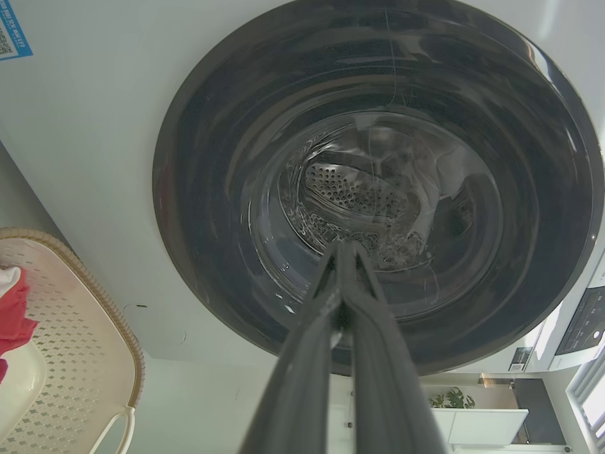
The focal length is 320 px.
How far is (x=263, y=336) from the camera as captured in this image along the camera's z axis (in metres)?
0.44

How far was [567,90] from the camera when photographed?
0.24 metres

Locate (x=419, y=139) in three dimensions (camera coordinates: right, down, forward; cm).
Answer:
(12.2, -9.1, 32.4)

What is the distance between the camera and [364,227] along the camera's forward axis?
41.8 centimetres

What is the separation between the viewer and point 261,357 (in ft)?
1.76

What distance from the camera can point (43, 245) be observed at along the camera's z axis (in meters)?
0.35

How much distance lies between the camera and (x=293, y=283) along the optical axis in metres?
0.45

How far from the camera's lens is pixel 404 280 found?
0.44 metres

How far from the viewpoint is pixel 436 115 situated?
0.30 metres

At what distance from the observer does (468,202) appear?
0.34 m
